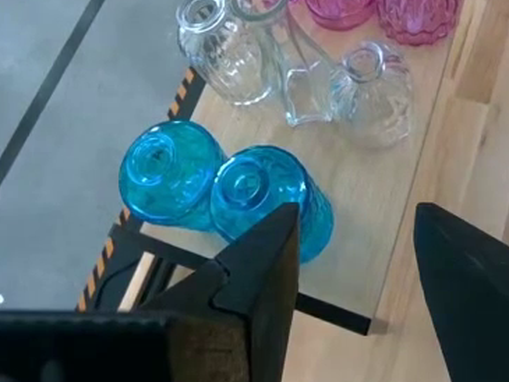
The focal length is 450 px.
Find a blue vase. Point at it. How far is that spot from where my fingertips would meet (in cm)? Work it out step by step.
Where the fingertips would meet: pixel (364, 223), depth ≈ 11.0 cm
Blue vase: pixel (175, 156), depth ≈ 27.8 cm
Forward = object depth − fingertip depth = 27.8 − 11.0 = 16.8 cm
Right of the fingertips ≈ -10.1 cm
Down from the fingertips ≈ -1.2 cm
Straight-line distance = √(forward² + right² + down²) = √(16.8² + (-10.1)² + (-1.2)²) = 19.6 cm
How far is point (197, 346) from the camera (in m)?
0.039
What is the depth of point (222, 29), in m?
0.300
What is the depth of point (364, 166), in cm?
34.3
